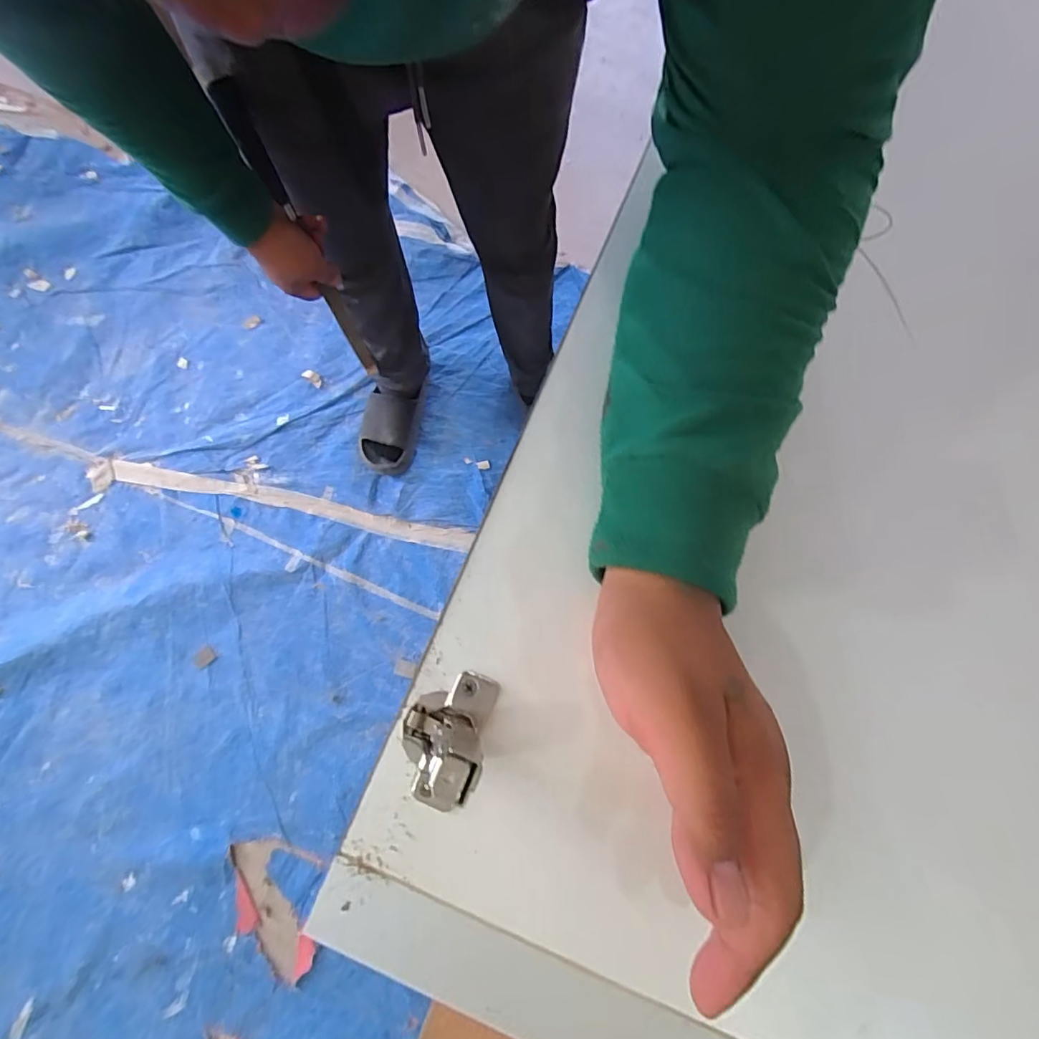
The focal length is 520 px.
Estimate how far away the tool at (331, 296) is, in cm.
61.3
